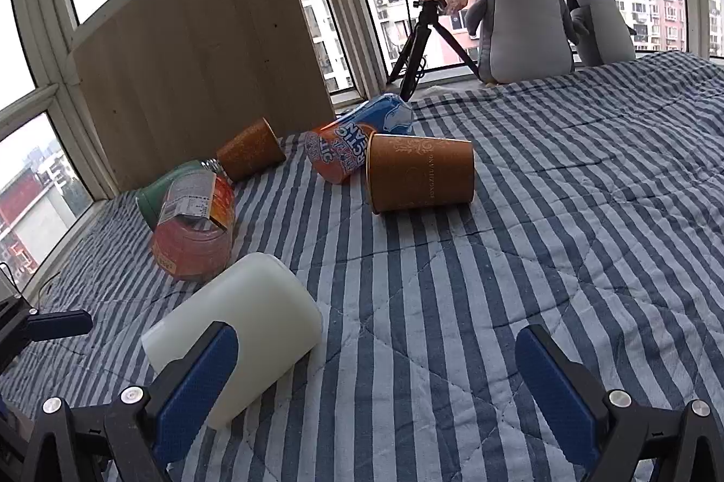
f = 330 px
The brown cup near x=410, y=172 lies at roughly 26.1 centimeters from the camera.
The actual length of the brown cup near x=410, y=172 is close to 8.7 centimeters.
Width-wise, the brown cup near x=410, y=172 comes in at 5.9 centimeters.
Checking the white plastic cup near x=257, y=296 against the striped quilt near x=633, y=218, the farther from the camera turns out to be the striped quilt.
